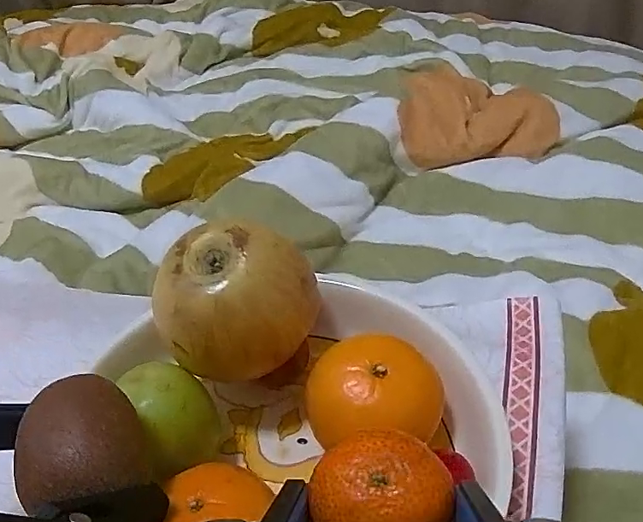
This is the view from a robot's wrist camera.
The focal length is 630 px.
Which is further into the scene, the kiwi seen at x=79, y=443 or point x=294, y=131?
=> point x=294, y=131
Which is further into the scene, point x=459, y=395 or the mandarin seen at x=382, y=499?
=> point x=459, y=395
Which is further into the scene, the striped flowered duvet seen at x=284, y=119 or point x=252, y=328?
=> striped flowered duvet seen at x=284, y=119
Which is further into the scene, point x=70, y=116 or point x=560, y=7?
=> point x=560, y=7
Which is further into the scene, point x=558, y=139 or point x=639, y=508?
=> point x=558, y=139
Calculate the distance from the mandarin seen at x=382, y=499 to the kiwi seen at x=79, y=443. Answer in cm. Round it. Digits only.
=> 14
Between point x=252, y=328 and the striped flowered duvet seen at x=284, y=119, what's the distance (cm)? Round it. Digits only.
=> 64
